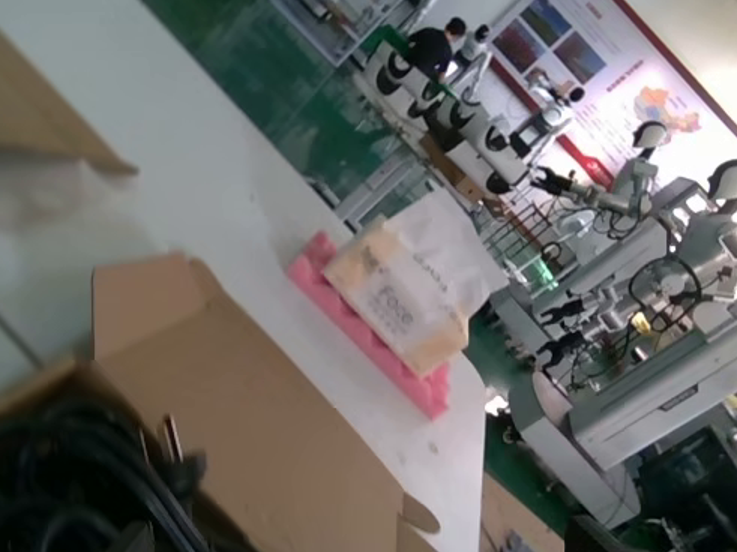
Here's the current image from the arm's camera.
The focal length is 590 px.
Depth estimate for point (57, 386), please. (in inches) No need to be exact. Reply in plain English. The depth of point (57, 386) is 11 in.
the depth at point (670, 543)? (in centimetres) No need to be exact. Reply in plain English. The z-distance from the camera to point (670, 543) is 289 cm.
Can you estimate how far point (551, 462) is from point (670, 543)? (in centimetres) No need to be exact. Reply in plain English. The distance of point (670, 543) from point (551, 462) is about 99 cm.
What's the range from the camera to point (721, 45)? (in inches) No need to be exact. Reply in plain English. In camera coordinates, point (721, 45) has a depth of 194 in.
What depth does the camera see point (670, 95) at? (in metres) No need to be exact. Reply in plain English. In camera coordinates, point (670, 95) has a depth of 5.01 m.
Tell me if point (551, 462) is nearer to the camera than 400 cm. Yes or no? Yes
